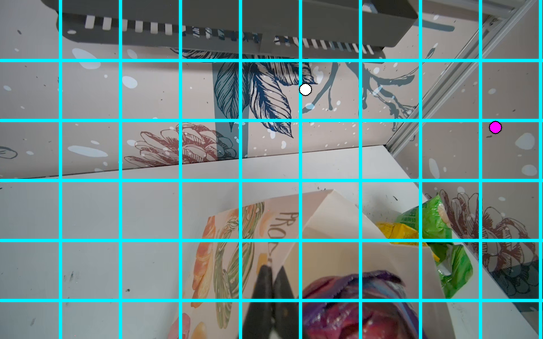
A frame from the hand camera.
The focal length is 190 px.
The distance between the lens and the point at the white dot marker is 48.2 cm.
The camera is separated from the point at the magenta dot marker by 47.6 cm.
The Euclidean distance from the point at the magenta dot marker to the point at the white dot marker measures 48.2 cm.
